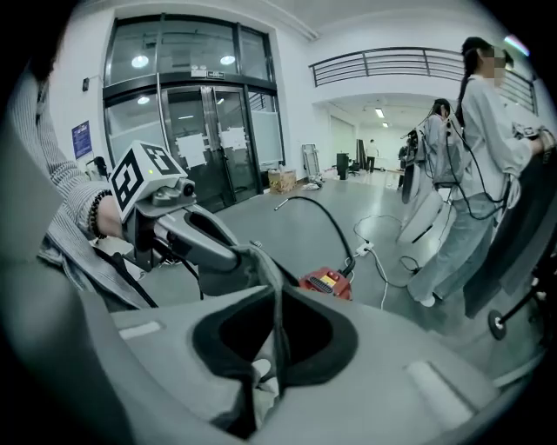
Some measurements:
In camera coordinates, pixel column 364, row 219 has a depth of 66.2 inches.
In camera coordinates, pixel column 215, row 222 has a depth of 7.2 inches.
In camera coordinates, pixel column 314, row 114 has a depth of 125.3 inches.
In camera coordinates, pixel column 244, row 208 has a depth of 99.6 inches.
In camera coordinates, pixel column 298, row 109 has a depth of 110.1 inches.
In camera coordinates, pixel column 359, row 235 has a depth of 54.9 inches.
